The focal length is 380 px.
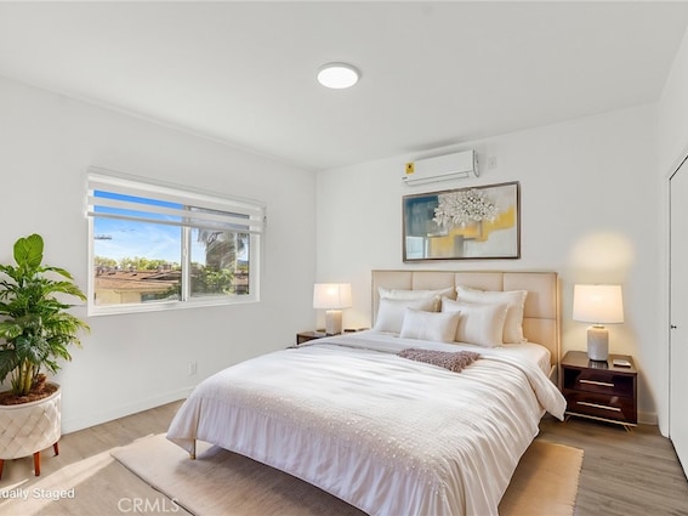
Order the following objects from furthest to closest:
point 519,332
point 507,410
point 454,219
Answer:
point 454,219, point 519,332, point 507,410

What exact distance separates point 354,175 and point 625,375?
3.35m

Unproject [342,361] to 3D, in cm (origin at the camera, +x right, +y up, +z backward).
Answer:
(-1, -69, -258)

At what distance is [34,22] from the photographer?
81.1 inches

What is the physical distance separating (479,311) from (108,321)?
9.89 feet

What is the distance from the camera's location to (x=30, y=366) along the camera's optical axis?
2453 mm

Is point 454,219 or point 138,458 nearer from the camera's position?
point 138,458

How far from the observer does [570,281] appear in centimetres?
332

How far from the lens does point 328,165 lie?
15.9ft

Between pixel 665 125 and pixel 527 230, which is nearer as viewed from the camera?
pixel 665 125

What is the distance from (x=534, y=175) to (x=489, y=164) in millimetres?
432

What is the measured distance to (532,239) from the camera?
3.51 meters

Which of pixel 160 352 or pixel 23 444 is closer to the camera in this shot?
pixel 23 444

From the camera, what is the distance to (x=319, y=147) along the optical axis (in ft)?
13.5

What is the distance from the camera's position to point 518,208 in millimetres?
3573

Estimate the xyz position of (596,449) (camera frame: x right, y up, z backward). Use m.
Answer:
(1.69, -1.28, -2.53)

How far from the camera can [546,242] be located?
3.44m

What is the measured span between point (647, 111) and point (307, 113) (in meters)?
2.72

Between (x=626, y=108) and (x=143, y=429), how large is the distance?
181 inches

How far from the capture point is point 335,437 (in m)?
1.77

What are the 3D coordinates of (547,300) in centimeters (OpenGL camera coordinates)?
(177, -37, -329)

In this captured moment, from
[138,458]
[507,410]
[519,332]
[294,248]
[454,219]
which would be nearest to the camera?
[507,410]

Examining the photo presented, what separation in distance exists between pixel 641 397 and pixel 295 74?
3.59 m
